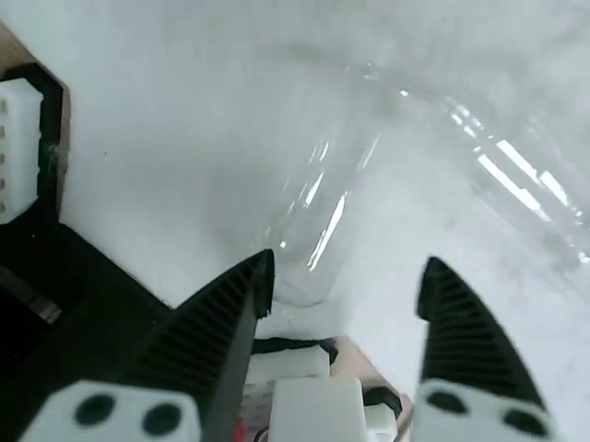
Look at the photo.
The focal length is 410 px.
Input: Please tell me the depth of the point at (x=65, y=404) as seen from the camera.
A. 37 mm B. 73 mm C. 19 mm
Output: B
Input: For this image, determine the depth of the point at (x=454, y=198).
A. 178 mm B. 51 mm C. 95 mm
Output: A
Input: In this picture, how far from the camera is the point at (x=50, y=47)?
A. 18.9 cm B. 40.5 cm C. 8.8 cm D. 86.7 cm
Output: A
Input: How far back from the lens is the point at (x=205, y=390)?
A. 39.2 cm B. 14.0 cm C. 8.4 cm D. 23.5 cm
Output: C
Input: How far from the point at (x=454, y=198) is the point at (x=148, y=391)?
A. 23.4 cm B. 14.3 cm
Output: B
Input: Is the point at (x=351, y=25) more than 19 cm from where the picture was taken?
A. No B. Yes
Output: A
